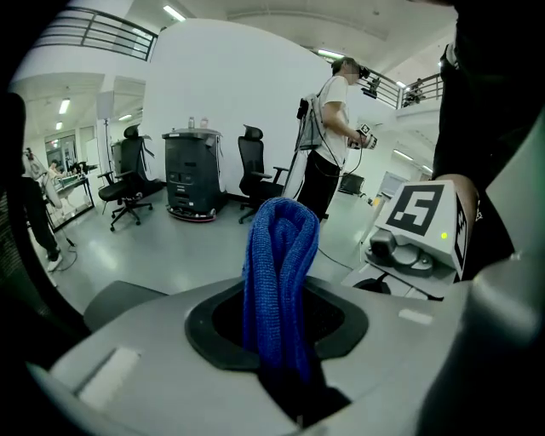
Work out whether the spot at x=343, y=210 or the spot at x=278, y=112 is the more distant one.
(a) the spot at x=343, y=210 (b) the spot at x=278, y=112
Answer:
(a)
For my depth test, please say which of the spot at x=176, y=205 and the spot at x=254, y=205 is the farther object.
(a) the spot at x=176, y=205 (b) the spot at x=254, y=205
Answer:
(b)
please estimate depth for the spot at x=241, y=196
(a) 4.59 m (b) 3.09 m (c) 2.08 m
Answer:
(c)
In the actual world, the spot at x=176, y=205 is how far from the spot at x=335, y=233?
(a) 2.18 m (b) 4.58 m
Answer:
(a)
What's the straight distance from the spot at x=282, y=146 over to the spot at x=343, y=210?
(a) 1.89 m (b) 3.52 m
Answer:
(a)
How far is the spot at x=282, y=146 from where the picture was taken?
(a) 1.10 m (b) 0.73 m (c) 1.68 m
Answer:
(c)
